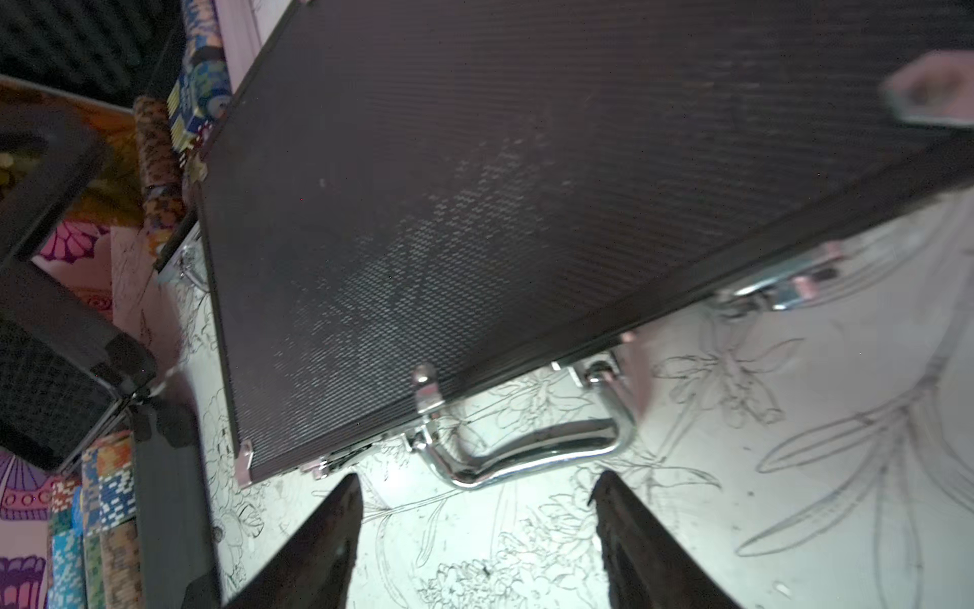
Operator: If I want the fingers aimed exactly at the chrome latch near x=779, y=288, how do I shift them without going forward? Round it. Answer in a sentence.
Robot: Jog 0.07 m right and 0.05 m up.
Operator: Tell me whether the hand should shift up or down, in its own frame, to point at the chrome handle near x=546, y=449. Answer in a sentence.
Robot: Shift down.
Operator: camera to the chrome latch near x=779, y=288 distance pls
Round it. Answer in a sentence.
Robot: I'd say 0.09 m.
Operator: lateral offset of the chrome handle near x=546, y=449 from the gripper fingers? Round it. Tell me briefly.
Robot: Just about 0.03 m right.
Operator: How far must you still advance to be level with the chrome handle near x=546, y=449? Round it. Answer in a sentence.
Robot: The chrome handle near x=546, y=449 is 0.05 m ahead.
